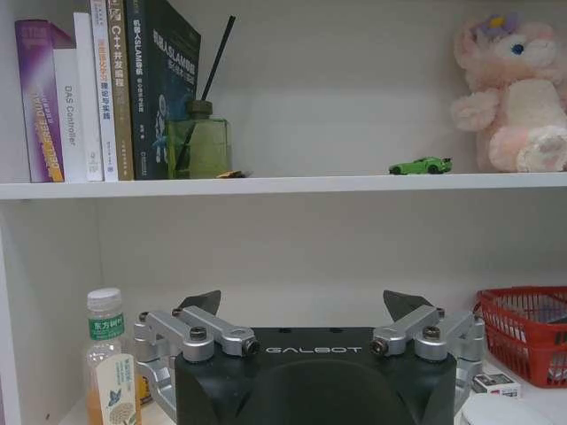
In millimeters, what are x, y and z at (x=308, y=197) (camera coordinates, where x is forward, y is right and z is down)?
(664, 45, -37)

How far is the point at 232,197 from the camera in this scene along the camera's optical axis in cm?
65.6

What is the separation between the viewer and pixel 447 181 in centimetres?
42.9

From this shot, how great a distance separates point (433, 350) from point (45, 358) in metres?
0.530

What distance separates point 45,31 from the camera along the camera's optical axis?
437 mm

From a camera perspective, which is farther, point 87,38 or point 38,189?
point 87,38

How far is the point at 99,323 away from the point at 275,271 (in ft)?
1.053

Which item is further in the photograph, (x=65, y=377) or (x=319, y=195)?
(x=319, y=195)

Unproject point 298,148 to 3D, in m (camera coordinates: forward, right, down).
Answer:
(0.653, 0.024, -0.129)

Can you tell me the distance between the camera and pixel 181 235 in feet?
2.151

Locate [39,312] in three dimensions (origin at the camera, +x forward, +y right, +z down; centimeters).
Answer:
(46.6, -33.0, 12.7)

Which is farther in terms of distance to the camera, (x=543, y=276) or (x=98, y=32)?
(x=543, y=276)

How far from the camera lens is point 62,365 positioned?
1.692 ft

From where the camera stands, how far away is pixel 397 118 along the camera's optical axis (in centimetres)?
65.9

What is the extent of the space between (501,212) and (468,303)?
0.196m

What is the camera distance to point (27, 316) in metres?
0.442

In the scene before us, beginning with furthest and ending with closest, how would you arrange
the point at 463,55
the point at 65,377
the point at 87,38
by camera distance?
the point at 463,55 > the point at 65,377 > the point at 87,38

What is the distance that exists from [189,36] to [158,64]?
0.421 ft

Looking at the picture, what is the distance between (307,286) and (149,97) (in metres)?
0.431

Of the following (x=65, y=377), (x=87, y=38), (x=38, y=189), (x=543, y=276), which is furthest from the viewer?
(x=543, y=276)

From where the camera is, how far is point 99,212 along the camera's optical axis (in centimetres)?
64.1

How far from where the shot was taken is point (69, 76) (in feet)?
1.451

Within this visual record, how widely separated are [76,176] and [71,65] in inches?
5.52
